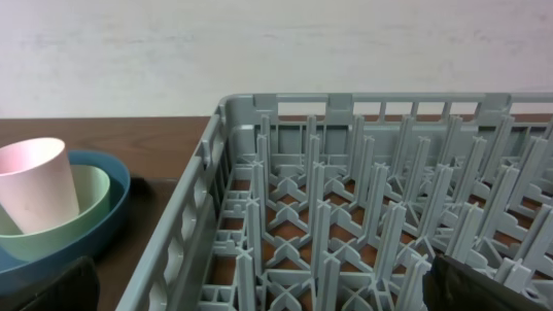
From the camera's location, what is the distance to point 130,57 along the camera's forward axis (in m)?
0.565

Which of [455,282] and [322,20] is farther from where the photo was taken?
[322,20]

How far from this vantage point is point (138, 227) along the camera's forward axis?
0.353 metres

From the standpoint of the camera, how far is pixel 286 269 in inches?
11.56

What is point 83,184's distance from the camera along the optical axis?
1.182 feet

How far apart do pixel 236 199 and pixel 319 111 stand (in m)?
0.293

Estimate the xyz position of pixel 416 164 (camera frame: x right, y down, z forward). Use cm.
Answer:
(14.6, 0.9, 35.8)

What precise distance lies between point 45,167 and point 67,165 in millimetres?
30

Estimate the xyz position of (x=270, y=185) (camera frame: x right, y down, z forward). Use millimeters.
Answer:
(-8, 37, 405)

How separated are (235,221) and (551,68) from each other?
1.814 ft

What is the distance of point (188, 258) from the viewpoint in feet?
0.802

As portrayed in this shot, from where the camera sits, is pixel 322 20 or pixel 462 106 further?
pixel 462 106

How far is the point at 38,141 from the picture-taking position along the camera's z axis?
328mm

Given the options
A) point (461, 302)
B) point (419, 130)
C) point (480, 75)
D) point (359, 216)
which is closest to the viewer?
point (461, 302)

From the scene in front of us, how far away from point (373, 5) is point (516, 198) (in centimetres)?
32.8

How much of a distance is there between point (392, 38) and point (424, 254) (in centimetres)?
35.9

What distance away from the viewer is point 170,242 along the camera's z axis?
0.221 metres

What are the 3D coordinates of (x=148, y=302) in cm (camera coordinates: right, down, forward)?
(-7.0, 8.1, 17.8)

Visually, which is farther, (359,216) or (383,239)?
(359,216)

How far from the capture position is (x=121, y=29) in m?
0.543

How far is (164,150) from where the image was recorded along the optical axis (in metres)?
0.506

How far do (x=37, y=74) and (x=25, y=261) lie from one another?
1.417 feet

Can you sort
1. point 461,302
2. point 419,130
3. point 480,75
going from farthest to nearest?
point 480,75
point 419,130
point 461,302
